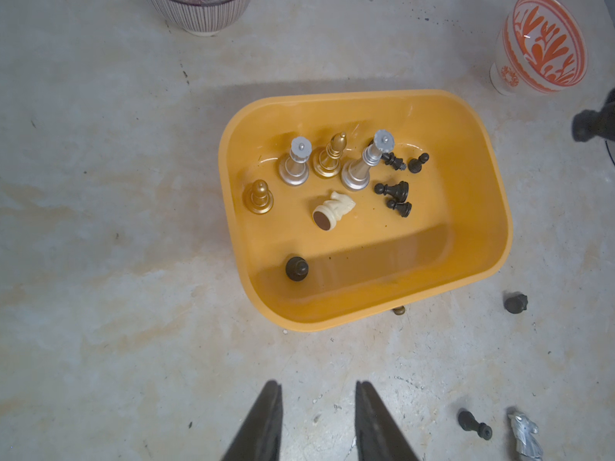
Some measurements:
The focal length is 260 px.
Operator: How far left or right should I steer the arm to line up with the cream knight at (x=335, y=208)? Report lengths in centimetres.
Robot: Right 2.5 cm.
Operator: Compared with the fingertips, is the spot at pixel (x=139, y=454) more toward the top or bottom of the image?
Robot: Bottom.
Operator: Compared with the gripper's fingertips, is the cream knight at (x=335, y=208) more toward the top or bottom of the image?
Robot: Top.
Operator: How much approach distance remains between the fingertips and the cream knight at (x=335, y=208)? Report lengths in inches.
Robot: Around 6.6 in.
